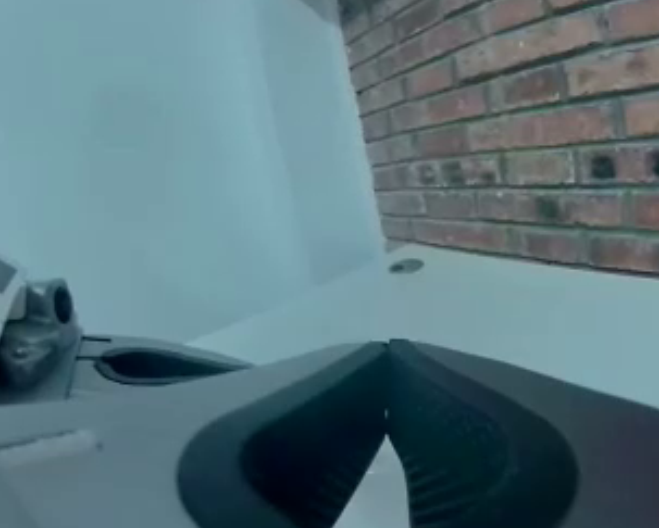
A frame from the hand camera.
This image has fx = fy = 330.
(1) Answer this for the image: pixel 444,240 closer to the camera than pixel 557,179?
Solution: no
